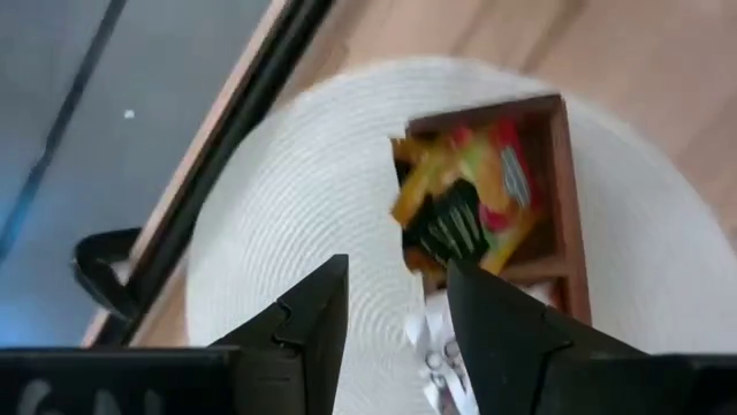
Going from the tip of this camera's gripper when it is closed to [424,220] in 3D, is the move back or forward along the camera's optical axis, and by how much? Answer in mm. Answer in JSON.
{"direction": "forward", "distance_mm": 62}

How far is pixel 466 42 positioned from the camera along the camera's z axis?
0.227 meters

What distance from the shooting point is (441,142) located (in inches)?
6.97

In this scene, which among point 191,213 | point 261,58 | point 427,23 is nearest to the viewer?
point 427,23

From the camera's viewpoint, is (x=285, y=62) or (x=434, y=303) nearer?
(x=434, y=303)

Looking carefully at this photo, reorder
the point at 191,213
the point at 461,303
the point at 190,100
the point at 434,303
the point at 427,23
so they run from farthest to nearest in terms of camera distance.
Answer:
the point at 190,100
the point at 191,213
the point at 427,23
the point at 434,303
the point at 461,303

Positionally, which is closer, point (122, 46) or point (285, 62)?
point (285, 62)

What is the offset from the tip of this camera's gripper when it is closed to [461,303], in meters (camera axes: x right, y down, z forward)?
(0.012, 0.004, -0.017)

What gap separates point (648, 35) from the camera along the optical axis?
20.0 cm

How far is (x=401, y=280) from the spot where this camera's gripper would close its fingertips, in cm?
14.2

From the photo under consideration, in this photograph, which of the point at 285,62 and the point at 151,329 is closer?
the point at 285,62

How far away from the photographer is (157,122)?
146.1 cm

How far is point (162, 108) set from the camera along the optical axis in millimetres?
1444

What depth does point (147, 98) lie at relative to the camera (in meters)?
1.470

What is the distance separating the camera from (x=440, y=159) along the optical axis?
0.571 feet

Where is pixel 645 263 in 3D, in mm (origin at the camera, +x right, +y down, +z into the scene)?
(151, 29, 204)

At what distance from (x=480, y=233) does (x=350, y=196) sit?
107 mm

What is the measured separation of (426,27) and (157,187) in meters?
1.529

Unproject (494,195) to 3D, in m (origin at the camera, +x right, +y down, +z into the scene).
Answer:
(0.057, -0.007, 0.171)

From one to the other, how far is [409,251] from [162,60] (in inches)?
64.07

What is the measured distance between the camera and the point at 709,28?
192 millimetres

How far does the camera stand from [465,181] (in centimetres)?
17.1

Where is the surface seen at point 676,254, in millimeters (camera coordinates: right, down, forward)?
(165, 24, 199)

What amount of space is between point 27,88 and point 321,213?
6.646ft

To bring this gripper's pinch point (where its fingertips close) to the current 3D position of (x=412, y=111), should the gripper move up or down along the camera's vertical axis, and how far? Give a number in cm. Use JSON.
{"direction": "up", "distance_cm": 8.2}

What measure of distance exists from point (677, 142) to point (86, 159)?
1.977 metres

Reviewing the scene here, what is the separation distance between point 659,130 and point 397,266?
0.548 feet
